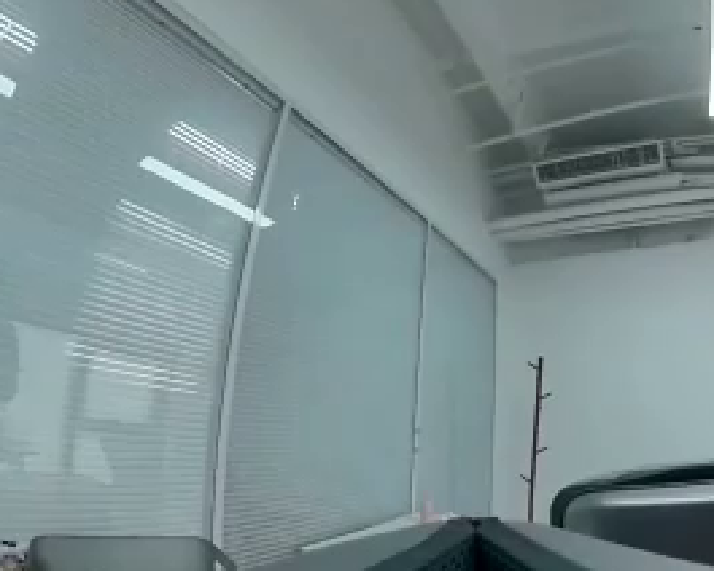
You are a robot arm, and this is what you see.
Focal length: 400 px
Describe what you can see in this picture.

The view looks up at an office-like room with large framed glass panels and blinds along the left, a white wall, a ceiling air unit, a coat stand in the corner and dark objects along the bottom edge.

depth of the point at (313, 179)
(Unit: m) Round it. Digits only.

1.7

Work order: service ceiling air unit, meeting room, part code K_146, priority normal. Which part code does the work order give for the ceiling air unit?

The part code given is K_146.

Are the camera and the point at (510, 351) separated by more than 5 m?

no

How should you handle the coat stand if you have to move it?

Grip its central pole firmly, keep it upright and move it slowly so that it doesn't tip or catch its pegs on anything.

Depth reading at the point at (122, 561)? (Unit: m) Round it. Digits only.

0.7

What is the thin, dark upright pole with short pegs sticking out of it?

It looks like a coat stand.

